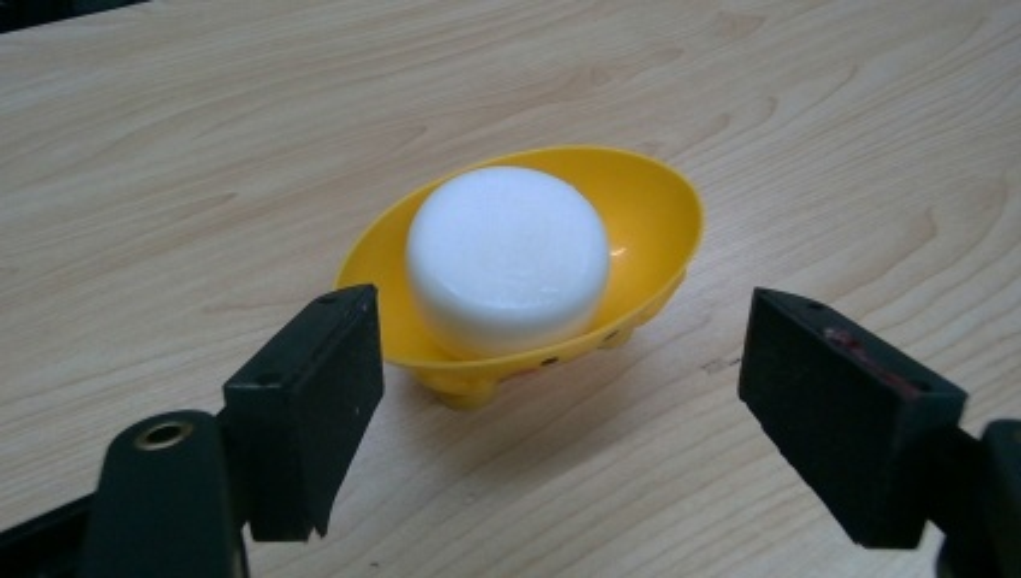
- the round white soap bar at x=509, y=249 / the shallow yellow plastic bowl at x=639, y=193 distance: 6.5 cm.
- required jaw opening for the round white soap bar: 6.1 cm.
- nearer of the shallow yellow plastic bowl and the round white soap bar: The round white soap bar.
